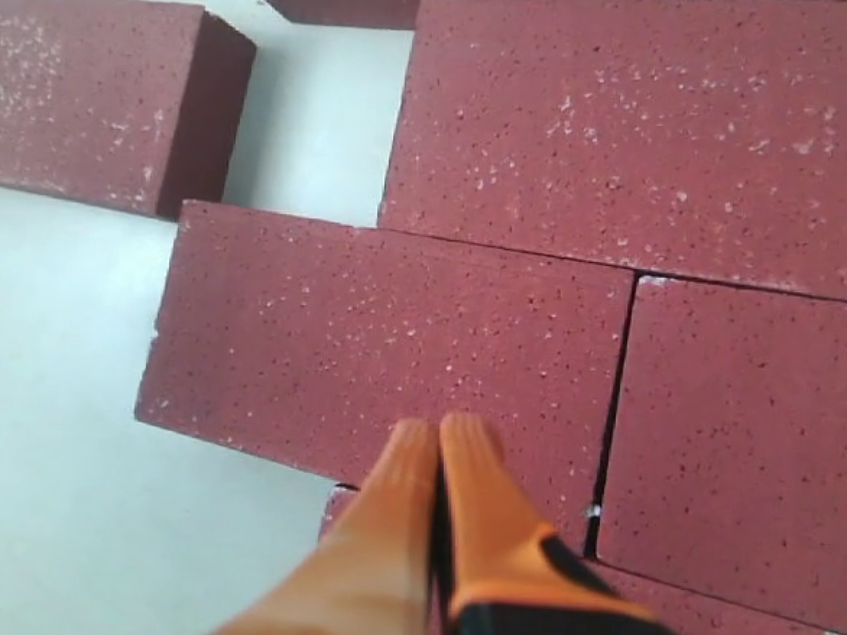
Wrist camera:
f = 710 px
from the fingertips, is the brick at <109, 114> under 630 millimeters away
yes

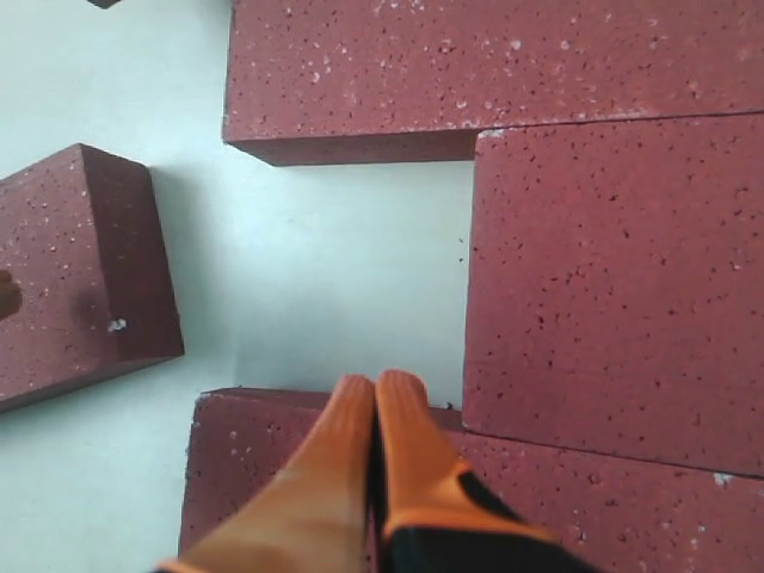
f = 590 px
from the fingertips, is the brick at <380, 80> under 80 millimeters away
no

